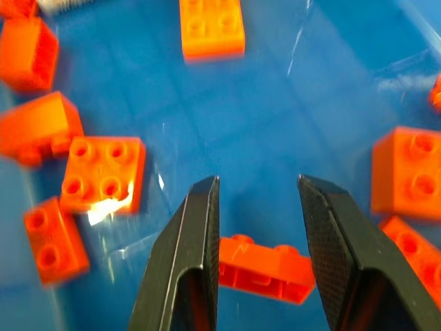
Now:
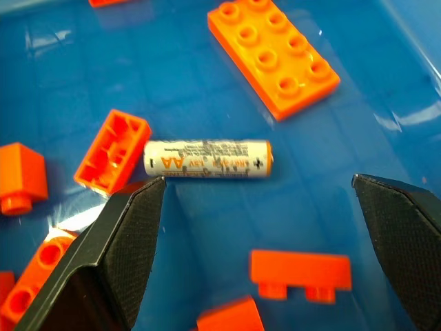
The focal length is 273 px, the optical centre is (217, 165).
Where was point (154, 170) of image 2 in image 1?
moved
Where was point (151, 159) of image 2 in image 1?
moved
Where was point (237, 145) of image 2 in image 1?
moved
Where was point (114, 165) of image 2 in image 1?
moved
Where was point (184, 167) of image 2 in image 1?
moved
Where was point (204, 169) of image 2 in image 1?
moved
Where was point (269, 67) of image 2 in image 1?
moved
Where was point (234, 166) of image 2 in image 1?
moved
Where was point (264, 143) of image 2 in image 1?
moved
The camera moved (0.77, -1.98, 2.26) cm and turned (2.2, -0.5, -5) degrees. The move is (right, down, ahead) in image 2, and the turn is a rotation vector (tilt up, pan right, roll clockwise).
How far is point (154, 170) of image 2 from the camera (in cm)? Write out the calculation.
Same point in image 1: it moved, so can't triangulate
Depth ≈ 10.6 cm
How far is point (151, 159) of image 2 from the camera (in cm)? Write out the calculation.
Same point in image 1: it moved, so can't triangulate
Depth ≈ 10.5 cm
